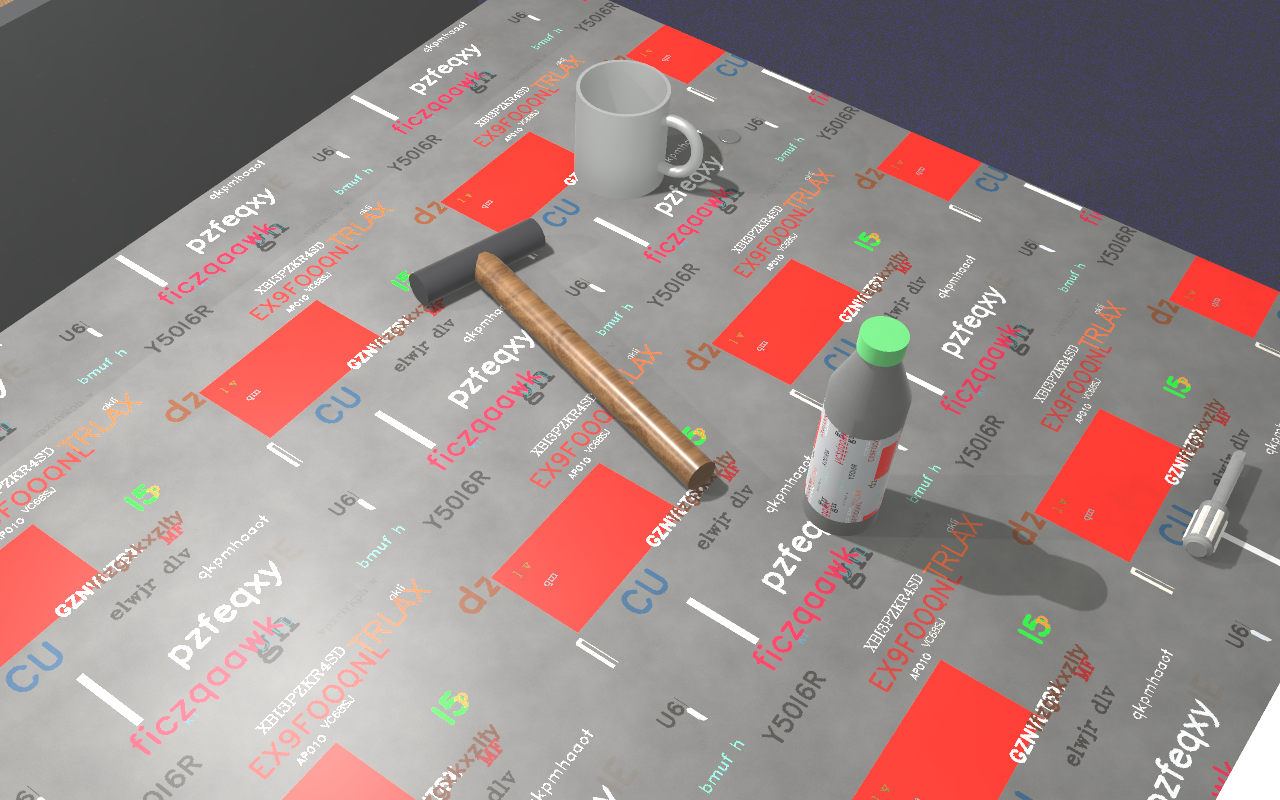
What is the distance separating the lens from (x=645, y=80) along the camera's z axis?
115.7cm

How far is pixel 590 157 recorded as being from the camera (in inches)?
44.97

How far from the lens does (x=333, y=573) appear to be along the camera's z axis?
0.901 metres

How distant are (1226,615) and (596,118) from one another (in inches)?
23.20

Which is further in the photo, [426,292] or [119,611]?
[426,292]

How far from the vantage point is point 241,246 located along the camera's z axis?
1101 millimetres

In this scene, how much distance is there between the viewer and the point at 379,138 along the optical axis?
1.200 m

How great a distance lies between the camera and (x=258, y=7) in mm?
1215

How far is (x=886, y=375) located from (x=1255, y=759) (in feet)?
1.210

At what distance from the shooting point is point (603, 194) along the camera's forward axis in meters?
1.163

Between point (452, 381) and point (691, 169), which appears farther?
point (691, 169)

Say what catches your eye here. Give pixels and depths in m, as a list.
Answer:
- hammer (561, 341): 1.018 m
- bottle (859, 431): 0.863 m

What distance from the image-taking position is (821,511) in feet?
3.061

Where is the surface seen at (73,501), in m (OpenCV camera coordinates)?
(-0.377, 0.068, 0.928)

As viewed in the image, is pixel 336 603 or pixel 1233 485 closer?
pixel 336 603

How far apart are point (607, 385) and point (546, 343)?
2.59 inches

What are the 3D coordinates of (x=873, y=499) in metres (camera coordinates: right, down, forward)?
(0.154, 0.066, 0.920)

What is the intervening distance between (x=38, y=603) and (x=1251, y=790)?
70.2 centimetres
